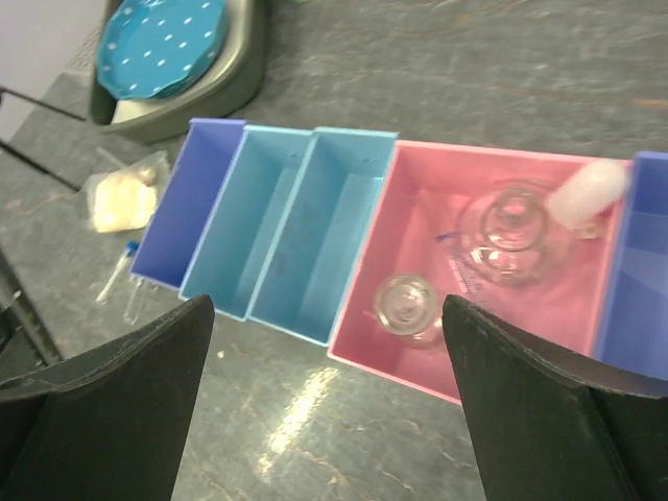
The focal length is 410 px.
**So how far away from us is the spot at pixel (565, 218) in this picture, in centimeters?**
Its depth is about 25.6 centimeters.

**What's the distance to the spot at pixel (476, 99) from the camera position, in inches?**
The camera is 14.8 inches from the spot at pixel (476, 99).

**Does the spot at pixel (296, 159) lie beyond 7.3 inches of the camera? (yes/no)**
Yes.

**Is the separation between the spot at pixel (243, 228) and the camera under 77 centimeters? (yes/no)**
Yes.

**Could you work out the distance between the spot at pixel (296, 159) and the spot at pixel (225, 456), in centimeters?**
That's roughly 28.3 centimeters.

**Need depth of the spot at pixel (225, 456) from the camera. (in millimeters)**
Its depth is about 365 millimeters.

